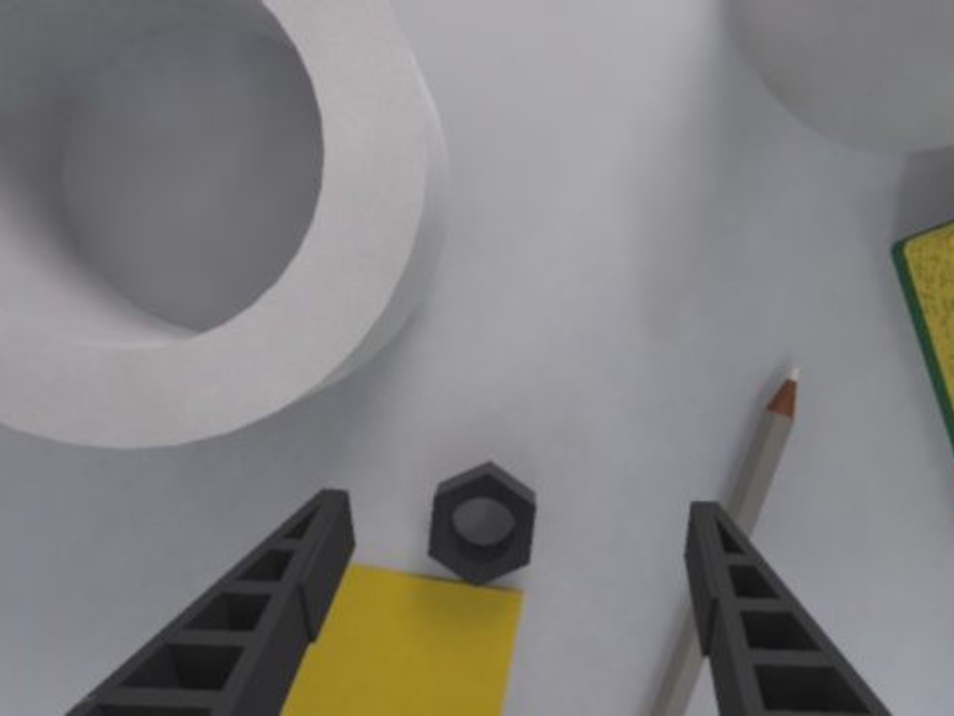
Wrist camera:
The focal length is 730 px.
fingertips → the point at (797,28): 12 cm.
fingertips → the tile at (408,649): 7 cm.
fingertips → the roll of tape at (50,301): 11 cm.
